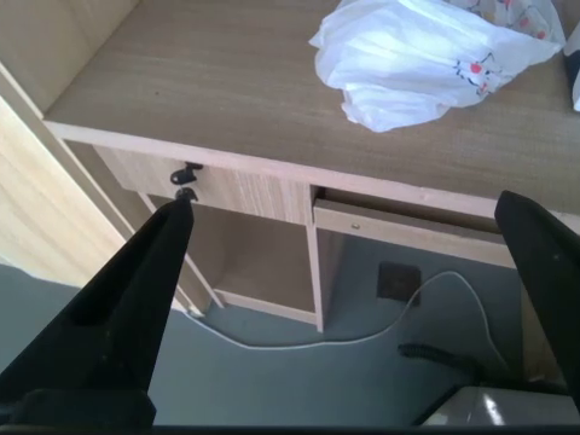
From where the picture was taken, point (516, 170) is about 396 millimetres away.
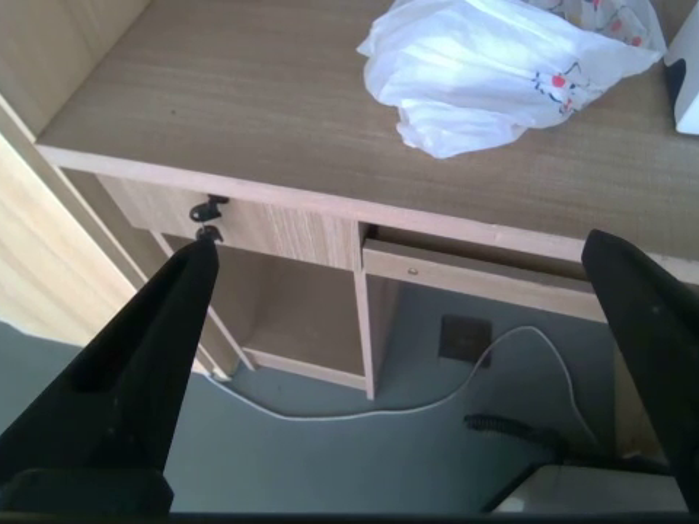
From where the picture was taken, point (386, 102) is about 390 millimetres away.
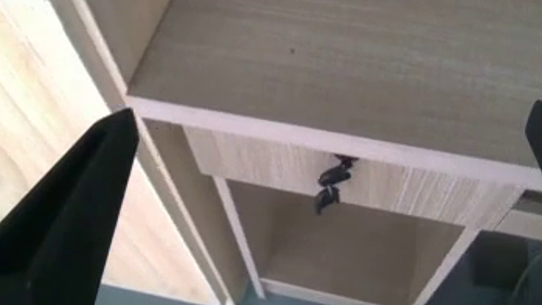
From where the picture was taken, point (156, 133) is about 467 millimetres away.
